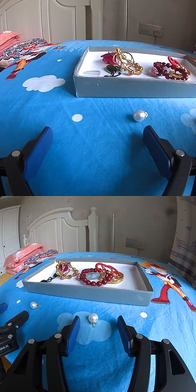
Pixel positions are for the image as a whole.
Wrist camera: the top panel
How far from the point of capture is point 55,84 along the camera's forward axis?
0.676 ft

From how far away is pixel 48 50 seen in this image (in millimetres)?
396

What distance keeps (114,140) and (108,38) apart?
2.886ft

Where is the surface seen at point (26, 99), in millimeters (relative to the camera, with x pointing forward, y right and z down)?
(172, -114, 2)

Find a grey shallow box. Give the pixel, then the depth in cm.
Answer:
(148, 88), 16.1 cm

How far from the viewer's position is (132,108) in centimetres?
15.5

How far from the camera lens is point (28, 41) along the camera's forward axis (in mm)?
712

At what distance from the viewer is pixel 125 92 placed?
16.6 cm

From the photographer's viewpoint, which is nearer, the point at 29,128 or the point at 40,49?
the point at 29,128

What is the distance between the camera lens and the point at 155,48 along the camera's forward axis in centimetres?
45.7

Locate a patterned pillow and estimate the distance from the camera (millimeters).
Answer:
(23,50), 574 millimeters

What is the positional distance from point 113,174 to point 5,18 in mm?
1591

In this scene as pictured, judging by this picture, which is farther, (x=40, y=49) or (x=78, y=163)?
(x=40, y=49)

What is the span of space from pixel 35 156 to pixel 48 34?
1.070m

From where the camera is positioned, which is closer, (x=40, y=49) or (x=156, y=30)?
(x=40, y=49)

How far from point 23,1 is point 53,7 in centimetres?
38.0

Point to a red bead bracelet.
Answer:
(170, 70)

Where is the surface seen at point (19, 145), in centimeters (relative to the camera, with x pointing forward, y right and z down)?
(10.6, -8.5, 5.2)

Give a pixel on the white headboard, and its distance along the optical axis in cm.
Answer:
(42, 7), 74.9 cm

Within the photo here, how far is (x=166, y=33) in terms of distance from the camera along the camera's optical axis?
2.308 ft

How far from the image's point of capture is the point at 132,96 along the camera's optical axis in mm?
171
